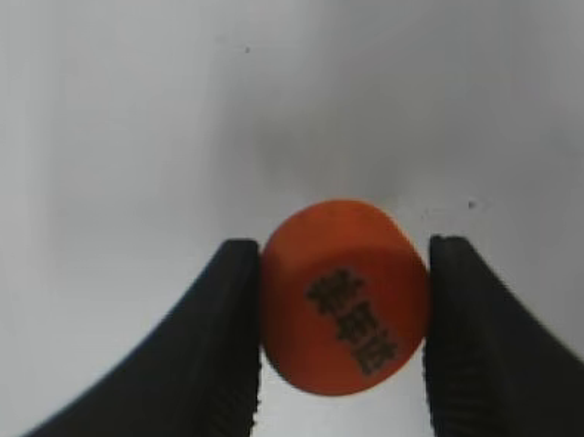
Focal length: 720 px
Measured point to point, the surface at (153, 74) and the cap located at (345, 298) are 65 mm apart.
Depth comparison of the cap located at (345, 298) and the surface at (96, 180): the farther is the surface at (96, 180).
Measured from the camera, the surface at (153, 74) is 145 mm away.
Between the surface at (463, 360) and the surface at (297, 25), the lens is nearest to the surface at (463, 360).
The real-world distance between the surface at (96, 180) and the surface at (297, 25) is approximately 52 mm.
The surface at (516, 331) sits 88 mm from the camera.
